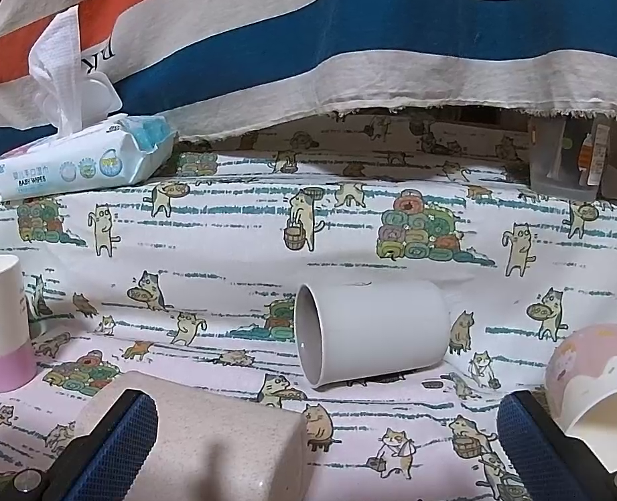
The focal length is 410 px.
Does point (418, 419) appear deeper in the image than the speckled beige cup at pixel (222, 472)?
yes

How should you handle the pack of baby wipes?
I should grip it gently by the sides so I don't crush the soft pack or pull out the wipe sticking up from it.

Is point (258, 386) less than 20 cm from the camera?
no

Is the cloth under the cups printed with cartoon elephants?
No, it's printed with cartoon cats.

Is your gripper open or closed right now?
My gripper is open, with its two fingers spread wide apart.

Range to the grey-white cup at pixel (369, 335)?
28.9 cm

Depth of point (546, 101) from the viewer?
29.1 cm

